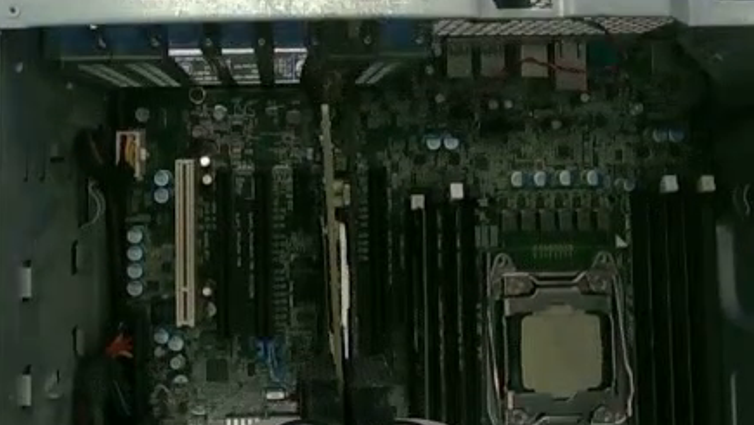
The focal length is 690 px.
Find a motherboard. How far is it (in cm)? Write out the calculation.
Location: (479, 278)
Edge pixels: (122, 245), (664, 245)
Apparent size = 664 − 122 = 542 px
True size ≈ 29.4 cm
Distance from the camera = focal length × true size ÷ apparent size = 690 × 29.4 ÷ 542 = 37.4 cm
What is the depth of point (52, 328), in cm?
27.8
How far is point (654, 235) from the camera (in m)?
0.373
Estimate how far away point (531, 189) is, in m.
0.374
